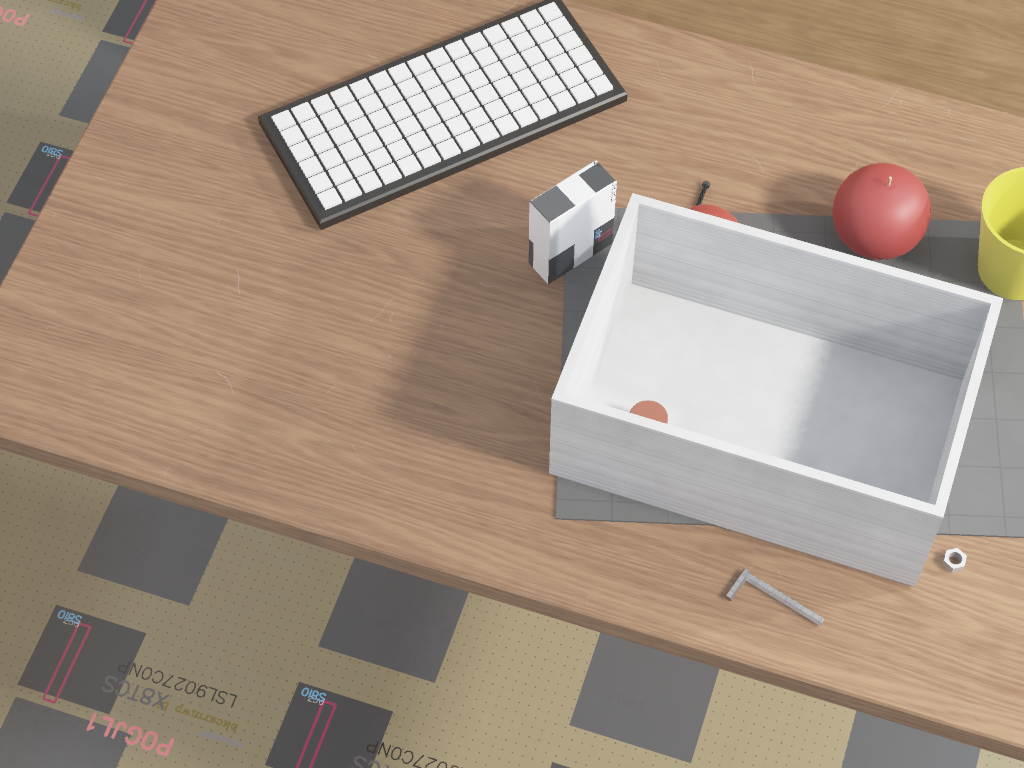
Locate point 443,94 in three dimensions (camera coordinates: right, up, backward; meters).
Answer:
(-0.061, 0.256, -1.820)

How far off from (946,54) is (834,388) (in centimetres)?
55.8

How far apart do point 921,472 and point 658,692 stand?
726 mm

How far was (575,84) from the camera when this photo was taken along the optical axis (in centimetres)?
182.8

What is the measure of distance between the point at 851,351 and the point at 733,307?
4.08 inches

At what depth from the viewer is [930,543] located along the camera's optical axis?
1.529 metres

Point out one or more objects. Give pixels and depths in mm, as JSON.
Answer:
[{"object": "nut", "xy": [954, 554], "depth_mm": 1607}, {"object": "hex key", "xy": [771, 592], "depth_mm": 1589}]

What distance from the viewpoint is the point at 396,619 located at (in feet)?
7.672

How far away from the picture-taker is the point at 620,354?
1697mm

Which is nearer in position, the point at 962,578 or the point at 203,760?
the point at 962,578

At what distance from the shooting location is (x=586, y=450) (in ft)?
5.220

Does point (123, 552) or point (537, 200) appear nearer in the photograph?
point (537, 200)

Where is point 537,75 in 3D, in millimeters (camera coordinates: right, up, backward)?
(23, 275, -1831)

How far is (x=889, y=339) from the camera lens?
1.671 m

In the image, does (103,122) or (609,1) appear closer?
(103,122)

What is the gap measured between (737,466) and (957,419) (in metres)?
0.176

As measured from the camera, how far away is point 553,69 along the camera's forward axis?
1.838 meters

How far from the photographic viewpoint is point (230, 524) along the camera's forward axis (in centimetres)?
239.9
